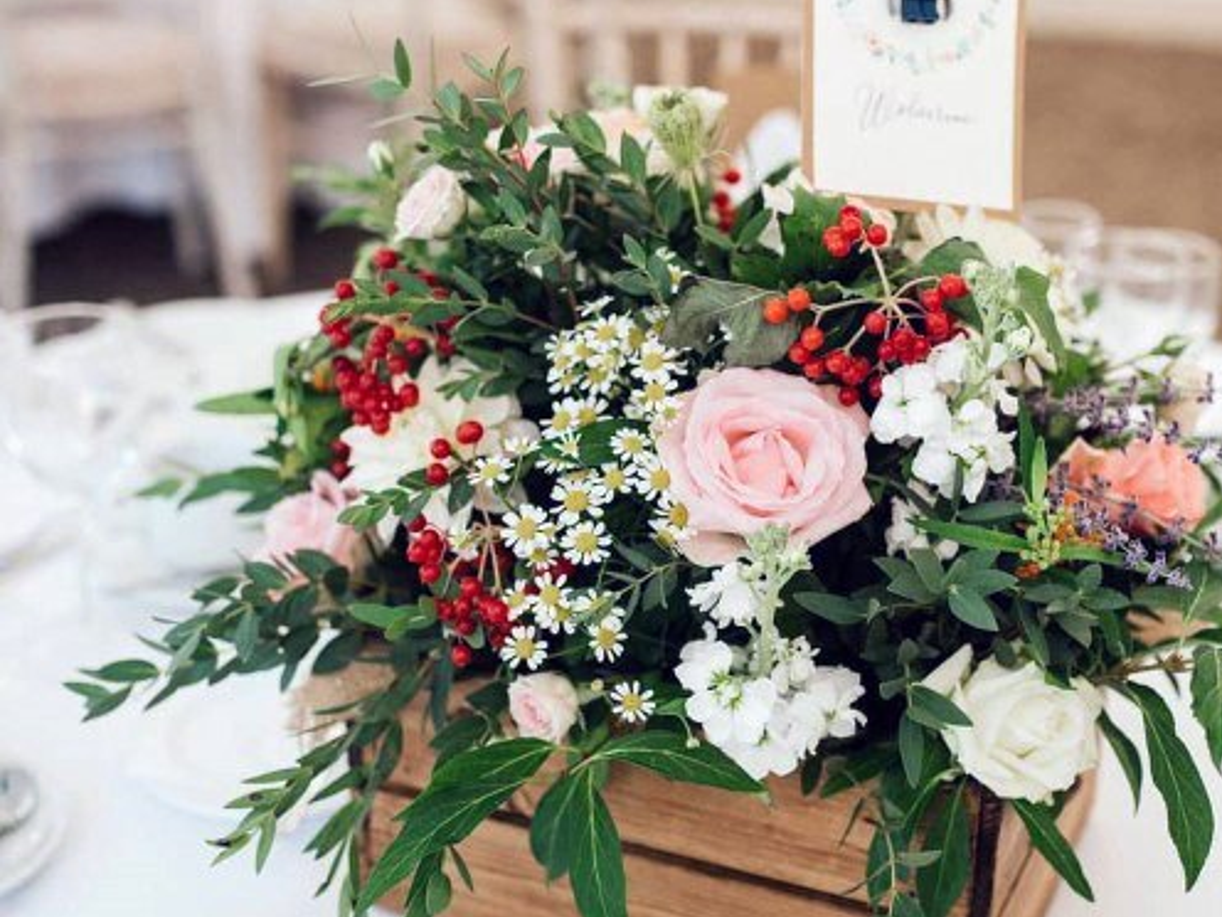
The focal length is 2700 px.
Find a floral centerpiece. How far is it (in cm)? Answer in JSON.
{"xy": [725, 521], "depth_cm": 93.4}
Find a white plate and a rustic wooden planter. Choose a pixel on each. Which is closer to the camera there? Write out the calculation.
White plate: pixel (218, 745), depth ≈ 117.3 cm
Rustic wooden planter: pixel (769, 900), depth ≈ 101.4 cm
Depths: 101.4 < 117.3
Closer to the camera: rustic wooden planter
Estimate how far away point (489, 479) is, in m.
0.97
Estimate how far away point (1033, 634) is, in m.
0.95
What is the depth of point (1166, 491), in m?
1.01
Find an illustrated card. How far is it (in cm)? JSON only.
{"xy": [915, 33], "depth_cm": 108.0}
